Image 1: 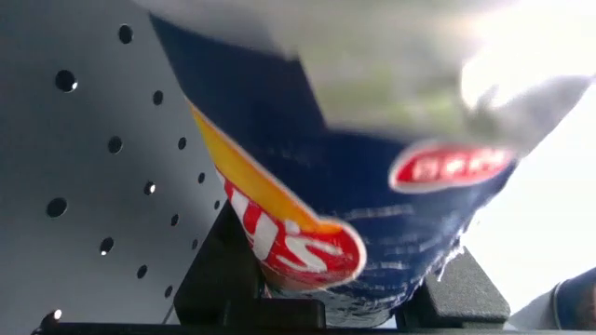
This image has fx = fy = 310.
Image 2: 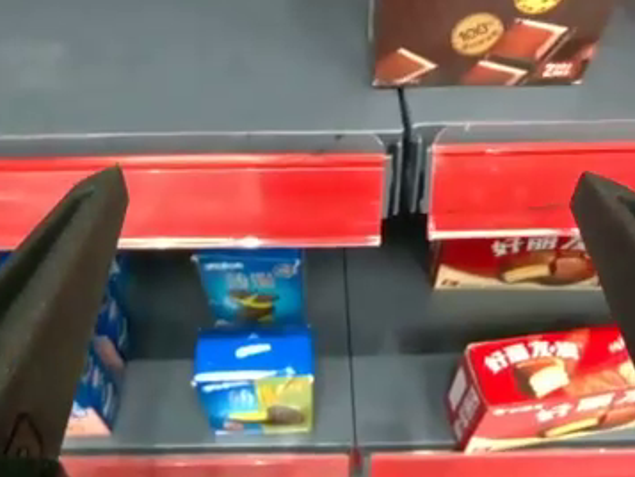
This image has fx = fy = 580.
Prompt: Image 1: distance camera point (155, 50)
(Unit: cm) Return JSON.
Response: {"estimate_cm": 9.8}

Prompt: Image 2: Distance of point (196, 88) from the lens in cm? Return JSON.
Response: {"estimate_cm": 23.8}

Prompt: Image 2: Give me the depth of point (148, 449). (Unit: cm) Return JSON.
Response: {"estimate_cm": 52.4}

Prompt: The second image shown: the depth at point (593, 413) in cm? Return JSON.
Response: {"estimate_cm": 49.9}

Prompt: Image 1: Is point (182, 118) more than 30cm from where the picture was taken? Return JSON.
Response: {"estimate": false}

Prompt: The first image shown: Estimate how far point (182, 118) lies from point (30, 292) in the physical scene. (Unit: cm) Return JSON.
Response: {"estimate_cm": 7.0}

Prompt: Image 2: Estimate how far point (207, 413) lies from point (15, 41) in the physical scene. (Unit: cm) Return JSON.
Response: {"estimate_cm": 33.7}

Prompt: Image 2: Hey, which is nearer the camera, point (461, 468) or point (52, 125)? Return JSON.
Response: {"estimate": "point (52, 125)"}

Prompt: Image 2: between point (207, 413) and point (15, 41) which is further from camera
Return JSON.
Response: {"estimate": "point (207, 413)"}

